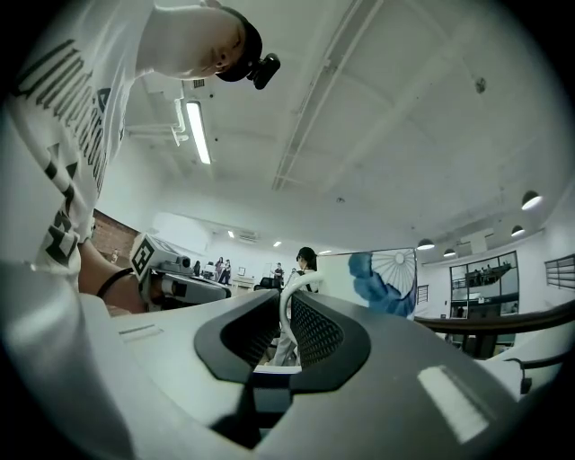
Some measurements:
Operator: Please report the distance between the lens and the spot at (381, 244). In metres, please. Answer in a sentence.
Robot: The depth is 3.87 m.
Operator: Please report the distance between the lens and the spot at (288, 186). In metres, please. Answer in a sentence.
Robot: The depth is 3.51 m.
Operator: Please report the distance between the lens and the spot at (260, 184). In metres, please. Answer in a sentence.
Robot: The depth is 3.44 m.
Operator: Please report the distance between the lens and the spot at (333, 222). In metres, please. Answer in a sentence.
Robot: The depth is 3.69 m.
Operator: Please report the distance between the lens and the spot at (224, 217). In metres, please. Answer in a sentence.
Robot: The depth is 3.05 m.
Operator: Please report the distance between the lens and the spot at (347, 243). In metres, please. Answer in a sentence.
Robot: The depth is 3.66 m.
Operator: Find out if the spot at (289, 204) is farther than 2 m from the camera
Robot: Yes.
Operator: Measure the spot at (381, 244) to the spot at (224, 217), straight line. In metres, please. Answer in a sentence.
Robot: I'd say 4.69 m.
